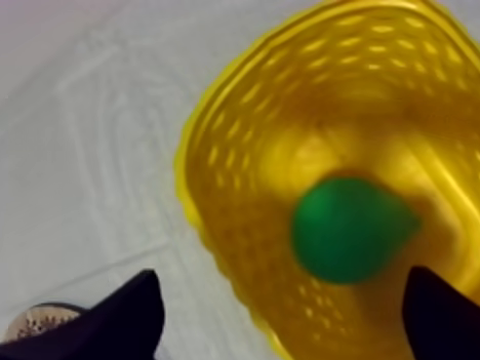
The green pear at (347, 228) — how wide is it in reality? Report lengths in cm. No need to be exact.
Just about 8 centimeters.
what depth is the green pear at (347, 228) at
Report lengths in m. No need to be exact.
It's roughly 0.28 meters from the lens.
